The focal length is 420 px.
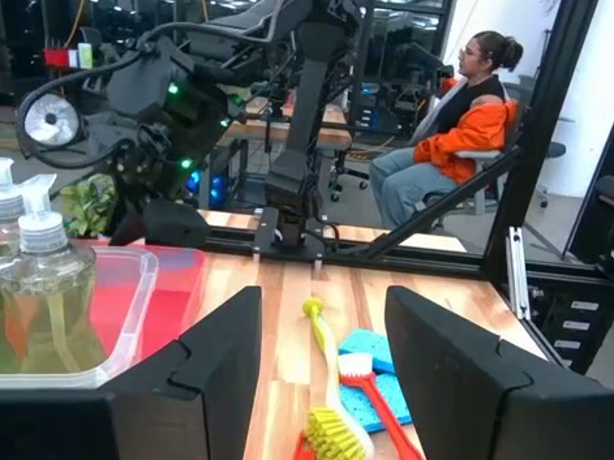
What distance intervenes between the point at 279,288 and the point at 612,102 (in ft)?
11.134

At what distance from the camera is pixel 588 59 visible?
10.130 feet

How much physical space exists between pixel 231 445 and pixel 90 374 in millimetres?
204

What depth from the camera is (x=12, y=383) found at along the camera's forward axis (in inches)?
8.86

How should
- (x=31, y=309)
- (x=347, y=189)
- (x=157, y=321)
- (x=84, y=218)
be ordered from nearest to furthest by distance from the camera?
(x=31, y=309) < (x=157, y=321) < (x=84, y=218) < (x=347, y=189)

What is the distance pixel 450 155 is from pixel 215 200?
3.787 ft

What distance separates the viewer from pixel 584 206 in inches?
104.12

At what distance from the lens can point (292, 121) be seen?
624 mm

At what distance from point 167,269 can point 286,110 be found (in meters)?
1.368

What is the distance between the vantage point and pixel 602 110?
308.6 centimetres

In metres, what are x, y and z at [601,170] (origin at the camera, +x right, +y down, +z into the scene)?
(1.697, -0.346, 2.494)

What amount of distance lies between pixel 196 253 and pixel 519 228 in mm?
493

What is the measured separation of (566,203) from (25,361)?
396.2cm

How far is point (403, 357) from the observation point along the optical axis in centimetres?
9.3

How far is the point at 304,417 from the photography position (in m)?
0.409

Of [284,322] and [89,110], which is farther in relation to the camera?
[89,110]

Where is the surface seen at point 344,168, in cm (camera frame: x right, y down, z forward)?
(30.3, -49.9, 347.2)

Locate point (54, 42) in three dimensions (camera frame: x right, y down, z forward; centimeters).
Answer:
(-221.9, -164.7, 358.6)

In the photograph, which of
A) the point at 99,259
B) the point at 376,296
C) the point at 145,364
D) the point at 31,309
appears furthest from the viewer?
the point at 376,296

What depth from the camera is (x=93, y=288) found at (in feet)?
0.926

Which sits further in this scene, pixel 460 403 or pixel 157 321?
pixel 157 321

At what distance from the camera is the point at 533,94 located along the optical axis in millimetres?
603

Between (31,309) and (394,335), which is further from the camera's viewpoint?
(31,309)
